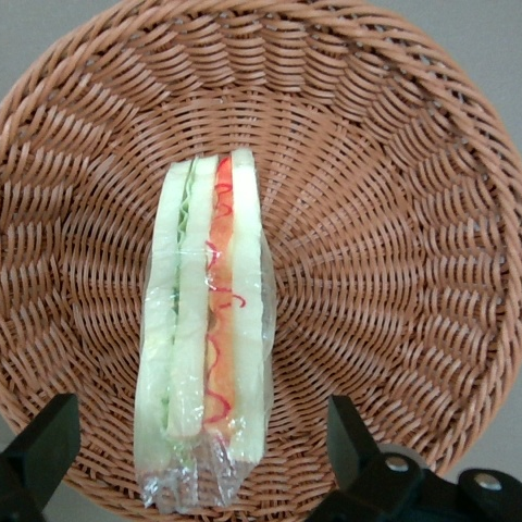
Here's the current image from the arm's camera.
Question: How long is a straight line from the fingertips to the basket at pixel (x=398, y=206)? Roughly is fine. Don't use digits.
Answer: one hundred fifty-seven millimetres

